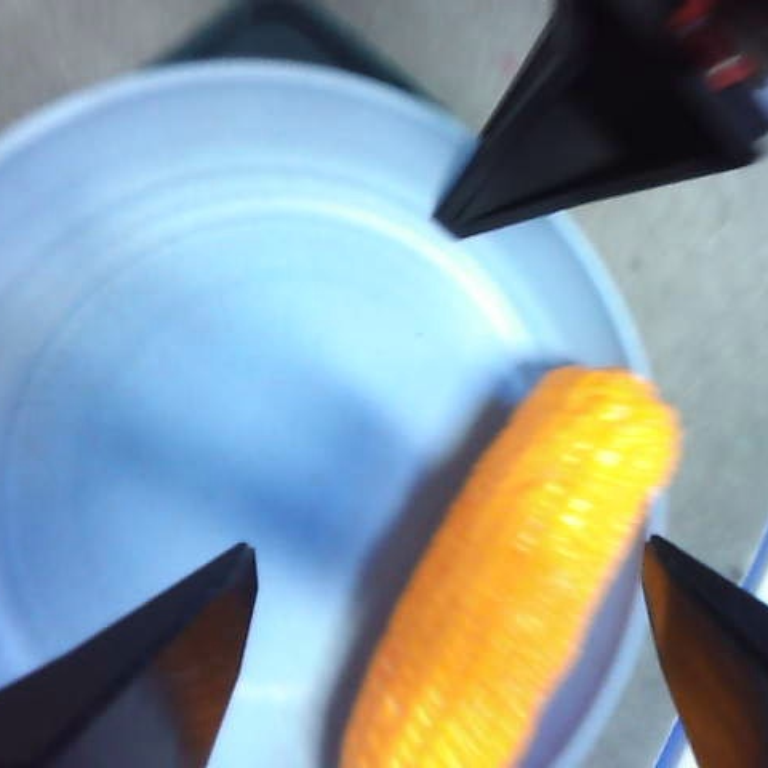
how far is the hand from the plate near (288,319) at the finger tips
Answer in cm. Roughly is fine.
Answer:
13
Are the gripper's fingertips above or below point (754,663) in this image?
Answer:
above
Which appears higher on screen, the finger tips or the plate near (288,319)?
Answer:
the plate near (288,319)
